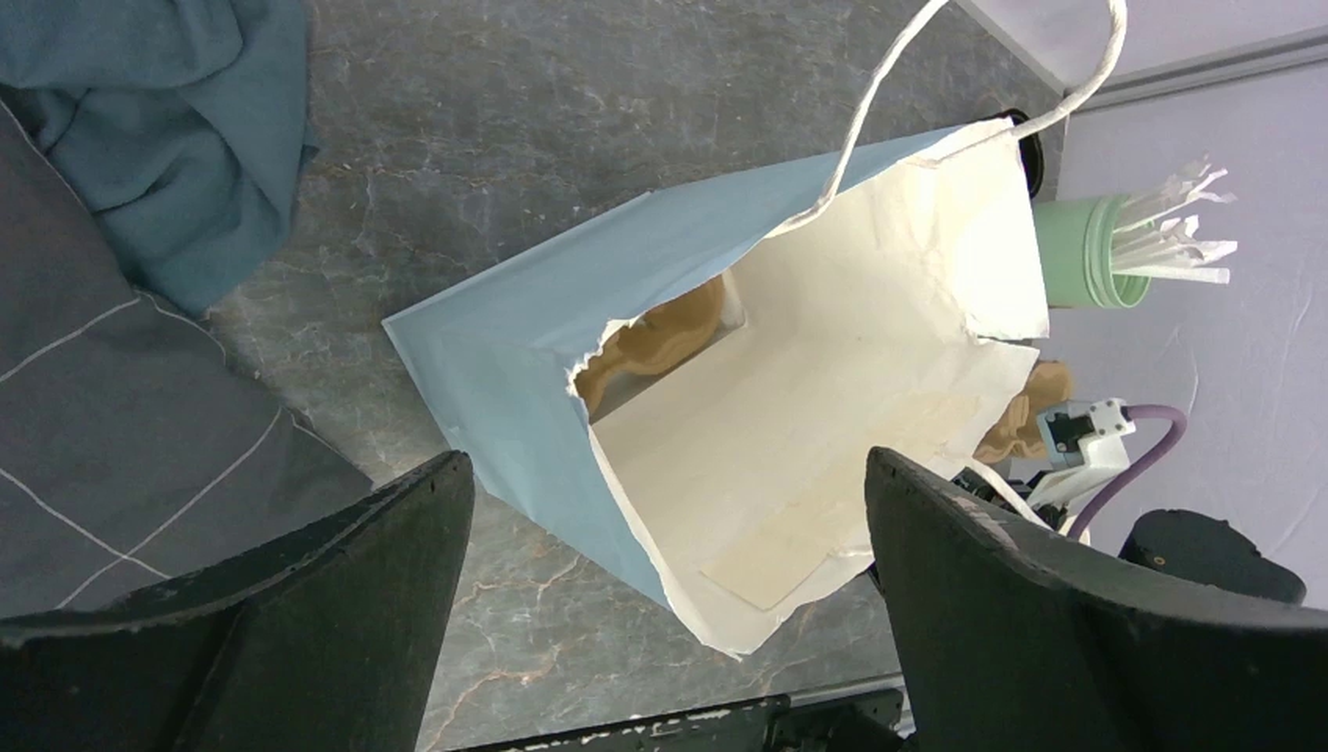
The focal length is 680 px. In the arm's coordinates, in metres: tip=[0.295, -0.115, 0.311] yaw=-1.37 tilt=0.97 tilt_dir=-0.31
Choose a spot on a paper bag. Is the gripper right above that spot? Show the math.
Paper bag: pixel (699, 492)
Where the gripper would land: (366, 380)
Offset right in the picture ≈ 0.114 m
Offset up in the picture ≈ -0.051 m
Picture right, in the arm's axes = (cos(yaw), sin(yaw)) = (cos(-1.37), sin(-1.37)) = (0.199, -0.980)
Picture up, in the arm's axes = (-sin(yaw), cos(yaw)) = (0.980, 0.199)
Move = offset right * picture right + offset up * picture up = 0.114 * (0.199, -0.980) + (-0.051) * (0.980, 0.199) = (-0.027, -0.122) m
Goal = tip + move = (0.295, -0.115) + (-0.027, -0.122) = (0.268, -0.237) m
Distance to move = sqrt((-0.027)^2 + (-0.122)^2) = 0.125 m
Lined up (within 0.02 m)? 0.125 >= 0.02, so no
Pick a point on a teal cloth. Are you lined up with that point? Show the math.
Teal cloth: pixel (154, 94)
Where the gripper would land: (366, 380)
Offset right in the picture ≈ -0.092 m
Offset up in the picture ≈ 0.135 m
Picture right, in the arm's axes = (cos(yaw), sin(yaw)) = (cos(-1.37), sin(-1.37)) = (0.199, -0.980)
Picture up, in the arm's axes = (-sin(yaw), cos(yaw)) = (0.980, 0.199)
Move = offset right * picture right + offset up * picture up = -0.092 * (0.199, -0.980) + 0.135 * (0.980, 0.199) = (0.114, 0.117) m
Goal = tip + move = (0.295, -0.115) + (0.114, 0.117) = (0.409, 0.002) m
Distance to move = sqrt(0.114^2 + 0.117^2) = 0.163 m
Lined up (within 0.02 m)? 0.163 >= 0.02, so no
